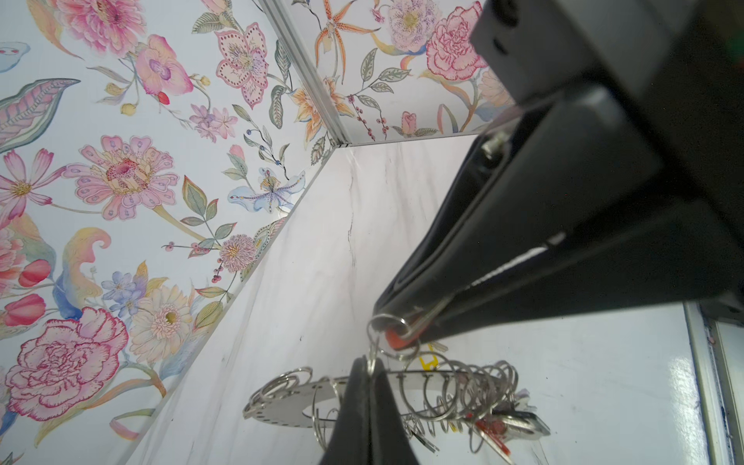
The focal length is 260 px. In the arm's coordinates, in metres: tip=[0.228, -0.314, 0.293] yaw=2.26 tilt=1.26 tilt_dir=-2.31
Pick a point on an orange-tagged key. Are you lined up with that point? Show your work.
Orange-tagged key: at (396, 340)
Where the gripper would land if lowered vertically: (470, 453)
Gap right in the image ≈ 0.017 m (as if seen from straight overhead; perspective puts the point's pixel left of the landing spot)
Gap up in the image ≈ 0.004 m
Image right, in the arm's axes = (cos(yaw), sin(yaw)) = (cos(2.26), sin(2.26)) = (-0.636, 0.772)
Image up, in the arm's axes = (-sin(yaw), cos(yaw)) = (-0.772, -0.636)
Move = gap right × image right + gap up × image up = 0.017 × (-0.636, 0.772) + 0.004 × (-0.772, -0.636) = (-0.014, 0.011) m
New position = tip + move = (0.228, -0.314) + (-0.014, 0.011) = (0.214, -0.303) m
Distance to move = √((-0.014)² + 0.011²) = 0.018 m
Lined up (within 0.02 m)? 0.018 < 0.02, so yes
